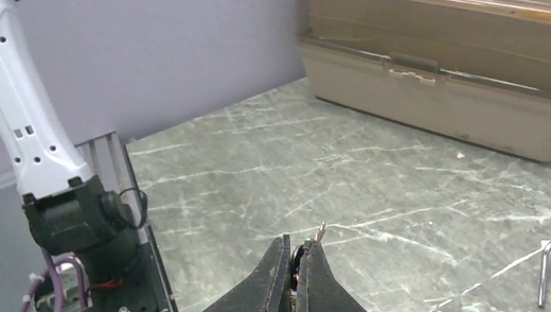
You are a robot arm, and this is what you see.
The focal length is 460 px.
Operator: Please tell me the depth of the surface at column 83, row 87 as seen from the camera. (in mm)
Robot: 761 mm
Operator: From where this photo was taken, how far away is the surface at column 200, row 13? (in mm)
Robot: 767 mm
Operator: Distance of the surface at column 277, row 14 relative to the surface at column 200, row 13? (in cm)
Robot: 13.3 cm
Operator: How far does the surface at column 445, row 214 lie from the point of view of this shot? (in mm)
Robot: 570 mm
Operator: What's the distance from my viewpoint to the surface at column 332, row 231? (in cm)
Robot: 58.3 cm
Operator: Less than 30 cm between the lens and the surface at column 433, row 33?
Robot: Nope
